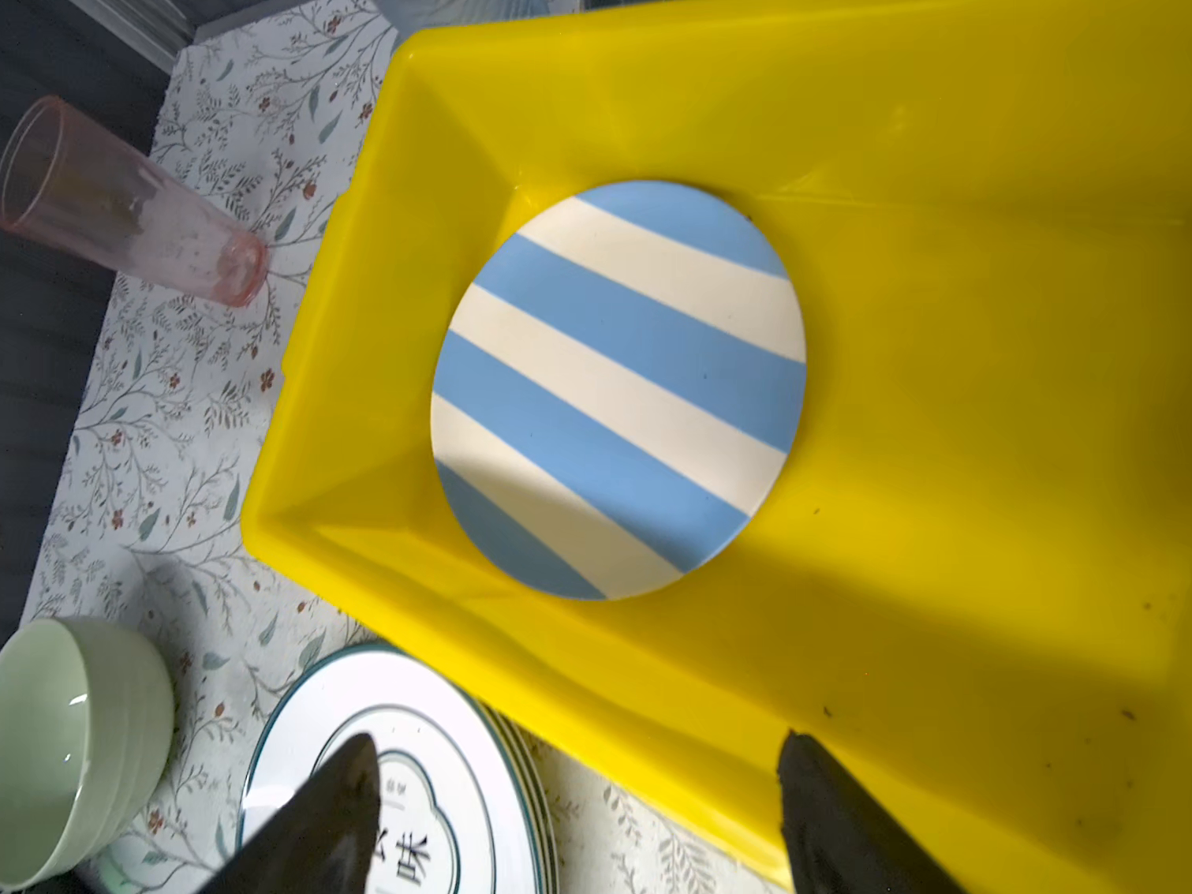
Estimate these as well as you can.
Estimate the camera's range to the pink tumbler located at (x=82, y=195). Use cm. The pink tumbler located at (x=82, y=195) sits about 32.9 cm away.
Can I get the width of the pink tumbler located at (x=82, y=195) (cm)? My estimate is 7.3 cm.
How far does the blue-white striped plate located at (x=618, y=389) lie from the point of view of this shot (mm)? 266 mm.
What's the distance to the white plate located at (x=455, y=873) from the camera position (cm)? 25.7 cm or so.
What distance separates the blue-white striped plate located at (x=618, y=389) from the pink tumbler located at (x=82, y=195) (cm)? Approximately 35.5 cm.
